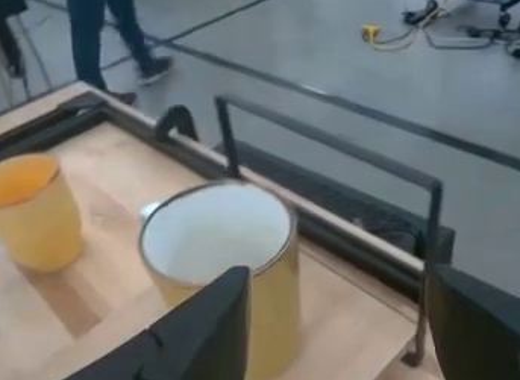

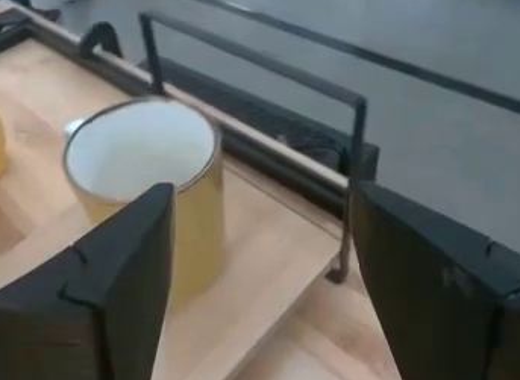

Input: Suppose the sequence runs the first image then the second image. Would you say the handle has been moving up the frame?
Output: yes
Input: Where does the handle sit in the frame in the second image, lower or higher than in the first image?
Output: higher
